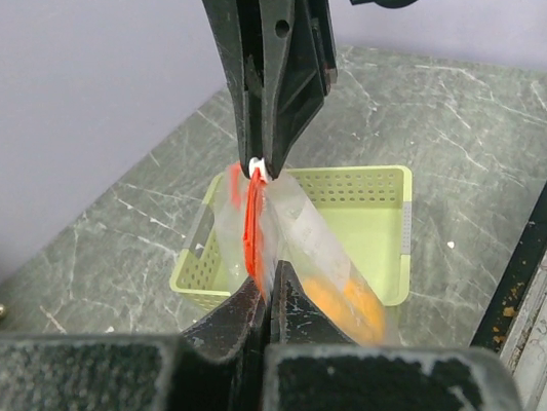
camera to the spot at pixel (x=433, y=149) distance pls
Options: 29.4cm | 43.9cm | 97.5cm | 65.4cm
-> 65.4cm
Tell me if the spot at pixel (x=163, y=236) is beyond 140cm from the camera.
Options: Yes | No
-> No
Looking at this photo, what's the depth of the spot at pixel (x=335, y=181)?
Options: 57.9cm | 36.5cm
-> 57.9cm
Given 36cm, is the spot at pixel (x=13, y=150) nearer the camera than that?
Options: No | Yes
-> No
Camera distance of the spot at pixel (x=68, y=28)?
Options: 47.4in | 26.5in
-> 26.5in
